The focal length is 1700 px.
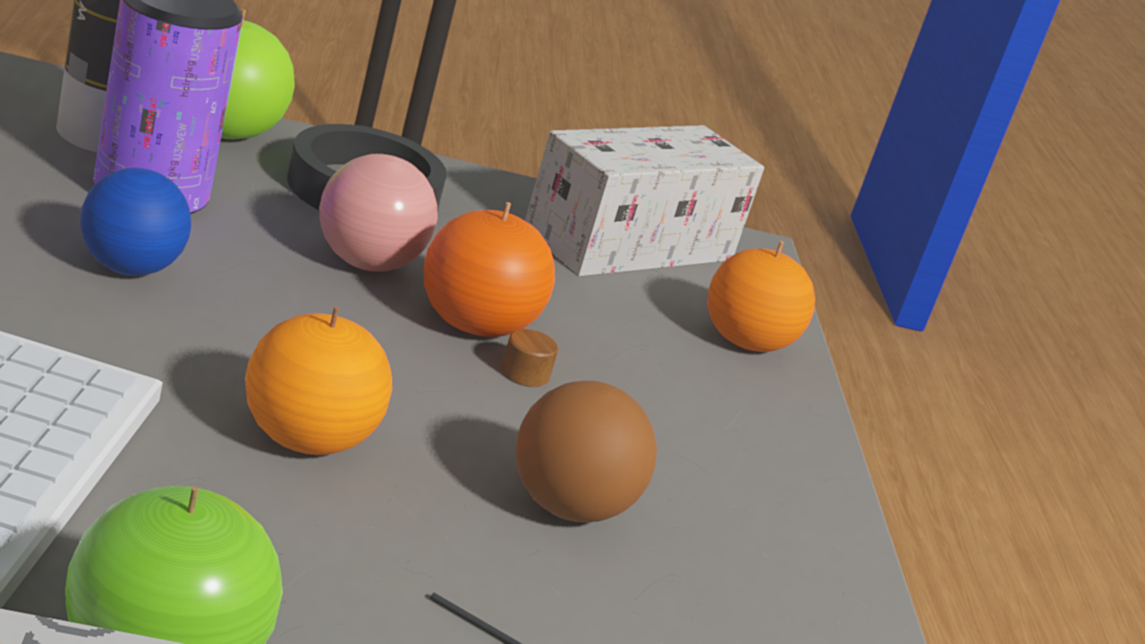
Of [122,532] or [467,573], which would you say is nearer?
[122,532]

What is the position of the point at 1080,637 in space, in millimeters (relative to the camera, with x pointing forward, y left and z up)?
(2015, -600, -373)

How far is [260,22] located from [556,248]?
2.16 m

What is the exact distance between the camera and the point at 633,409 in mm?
790

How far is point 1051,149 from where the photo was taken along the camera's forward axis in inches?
145.58

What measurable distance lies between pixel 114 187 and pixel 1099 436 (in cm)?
193.5

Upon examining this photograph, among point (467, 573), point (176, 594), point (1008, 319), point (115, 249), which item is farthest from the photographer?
point (1008, 319)

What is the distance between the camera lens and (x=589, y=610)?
0.75 metres

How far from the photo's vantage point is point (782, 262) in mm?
999

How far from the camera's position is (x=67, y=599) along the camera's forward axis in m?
0.62

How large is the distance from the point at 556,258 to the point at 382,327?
0.561 ft

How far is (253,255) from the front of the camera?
959 millimetres

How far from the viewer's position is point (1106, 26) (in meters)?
4.89

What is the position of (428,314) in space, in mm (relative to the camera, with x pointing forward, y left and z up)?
(953, 80, 4)

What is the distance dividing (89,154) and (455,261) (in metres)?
0.26

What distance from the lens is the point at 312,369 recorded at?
0.77 m

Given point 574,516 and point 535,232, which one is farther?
point 535,232
